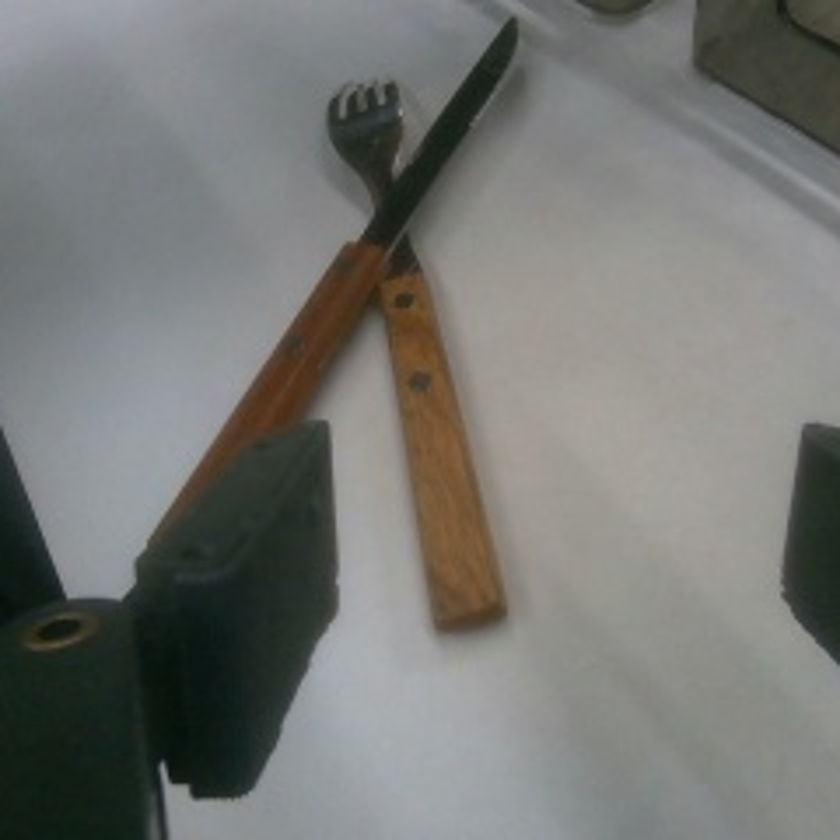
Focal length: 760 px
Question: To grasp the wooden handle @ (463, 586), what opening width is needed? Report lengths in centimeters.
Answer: Maybe 1.4 centimeters.

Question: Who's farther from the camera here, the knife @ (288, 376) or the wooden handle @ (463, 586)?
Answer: My answer is the knife.

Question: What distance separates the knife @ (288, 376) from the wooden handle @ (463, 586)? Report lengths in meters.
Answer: Estimated: 0.071 meters.

